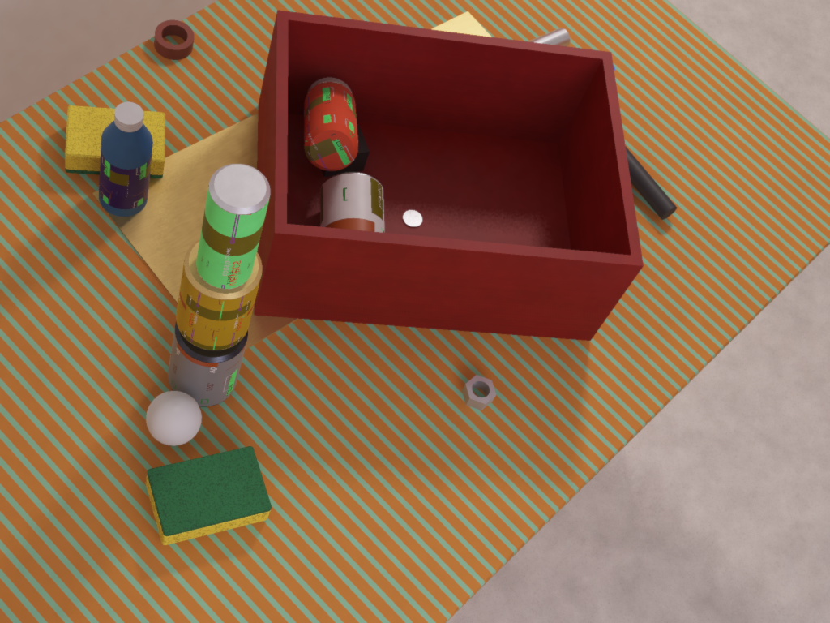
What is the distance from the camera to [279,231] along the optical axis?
53.16 inches

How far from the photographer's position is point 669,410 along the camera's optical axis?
2.395 m

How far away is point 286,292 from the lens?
145.1cm

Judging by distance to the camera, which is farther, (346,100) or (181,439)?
(346,100)

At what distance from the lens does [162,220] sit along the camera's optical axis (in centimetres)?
152.6

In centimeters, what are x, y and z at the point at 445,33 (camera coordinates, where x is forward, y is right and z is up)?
(153.8, 3.5, 32.1)

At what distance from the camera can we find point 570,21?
183.8 cm

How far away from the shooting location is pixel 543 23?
5.986 feet

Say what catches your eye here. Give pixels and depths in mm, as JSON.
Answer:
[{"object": "can", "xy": [232, 225], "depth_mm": 1149}, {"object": "bottle", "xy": [125, 162], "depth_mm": 1427}]

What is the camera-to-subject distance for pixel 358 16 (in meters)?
1.753

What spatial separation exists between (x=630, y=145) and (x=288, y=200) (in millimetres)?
475

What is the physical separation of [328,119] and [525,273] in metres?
0.279

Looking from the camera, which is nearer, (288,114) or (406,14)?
(288,114)

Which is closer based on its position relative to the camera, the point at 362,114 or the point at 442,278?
the point at 442,278

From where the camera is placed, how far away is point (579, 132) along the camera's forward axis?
163.5cm

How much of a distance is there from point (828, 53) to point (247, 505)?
2096 millimetres

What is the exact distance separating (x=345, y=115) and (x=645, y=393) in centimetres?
47.6

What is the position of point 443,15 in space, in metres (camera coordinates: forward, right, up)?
(1.790, 0.039, 0.399)
